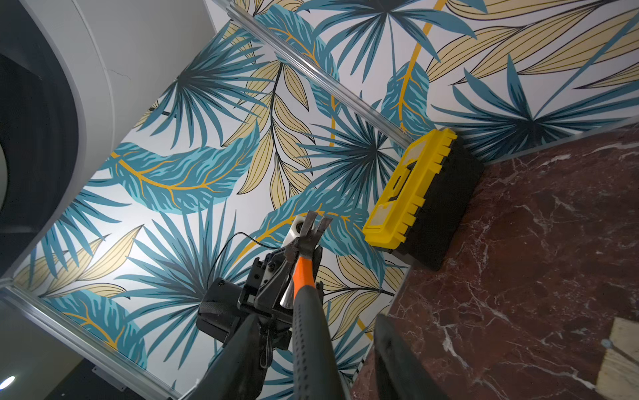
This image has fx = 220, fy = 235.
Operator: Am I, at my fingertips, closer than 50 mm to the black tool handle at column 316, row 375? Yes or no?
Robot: Yes
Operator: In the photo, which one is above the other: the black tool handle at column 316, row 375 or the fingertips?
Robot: The fingertips
